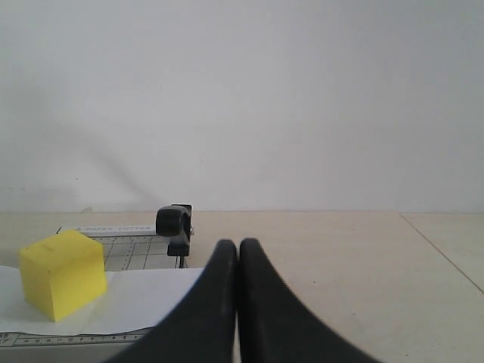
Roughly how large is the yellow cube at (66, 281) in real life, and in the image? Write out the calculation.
Actual size ≈ 8.4 cm
Opposite edges: (50, 237), (77, 309)
Size in the image = √((77 − 50)² + (309 − 237)²) = 77 px
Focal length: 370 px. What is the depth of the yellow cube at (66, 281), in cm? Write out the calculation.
Distance from the camera = focal length × actual size ÷ size in the image = 370 × 8.4 ÷ 77 = 40.4 cm
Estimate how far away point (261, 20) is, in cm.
58.7
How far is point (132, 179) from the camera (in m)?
0.684
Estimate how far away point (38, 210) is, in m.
0.700
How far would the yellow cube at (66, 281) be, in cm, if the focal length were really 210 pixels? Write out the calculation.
Distance from the camera = focal length × actual size ÷ size in the image = 210 × 8.4 ÷ 77 = 22.9 cm
